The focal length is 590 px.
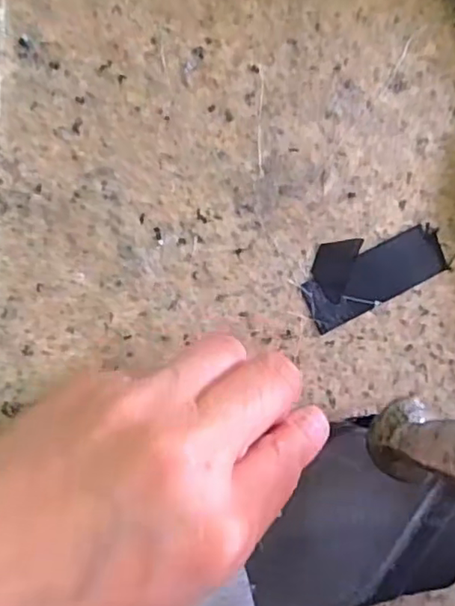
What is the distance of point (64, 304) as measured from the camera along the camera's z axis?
0.204m

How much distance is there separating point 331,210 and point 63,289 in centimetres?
10.1

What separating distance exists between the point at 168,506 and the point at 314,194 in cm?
12.8

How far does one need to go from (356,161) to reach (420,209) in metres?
0.031

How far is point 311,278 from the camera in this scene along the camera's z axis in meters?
0.218

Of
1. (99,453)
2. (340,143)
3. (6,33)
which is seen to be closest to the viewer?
(99,453)

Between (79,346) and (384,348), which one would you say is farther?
(384,348)

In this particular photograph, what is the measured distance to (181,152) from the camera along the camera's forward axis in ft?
0.683

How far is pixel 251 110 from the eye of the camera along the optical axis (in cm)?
21.2

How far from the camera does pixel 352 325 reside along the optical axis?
0.731ft

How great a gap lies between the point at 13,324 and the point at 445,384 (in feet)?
0.533

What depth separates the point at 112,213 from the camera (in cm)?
20.5

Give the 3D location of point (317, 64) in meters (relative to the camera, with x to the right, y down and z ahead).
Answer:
(0.033, -0.088, 0.216)

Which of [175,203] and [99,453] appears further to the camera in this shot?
[175,203]

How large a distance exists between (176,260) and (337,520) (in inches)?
4.38

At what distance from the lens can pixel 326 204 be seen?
21.9cm

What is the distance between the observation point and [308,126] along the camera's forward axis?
21.6 centimetres

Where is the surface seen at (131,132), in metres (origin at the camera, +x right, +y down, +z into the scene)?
(-0.034, -0.060, 0.205)

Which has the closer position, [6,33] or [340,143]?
[6,33]

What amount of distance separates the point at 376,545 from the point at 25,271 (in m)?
0.162

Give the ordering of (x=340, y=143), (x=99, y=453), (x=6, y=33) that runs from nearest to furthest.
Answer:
(x=99, y=453), (x=6, y=33), (x=340, y=143)

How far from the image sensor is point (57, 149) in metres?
0.201

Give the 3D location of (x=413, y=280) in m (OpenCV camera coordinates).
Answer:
(0.070, -0.009, 0.226)
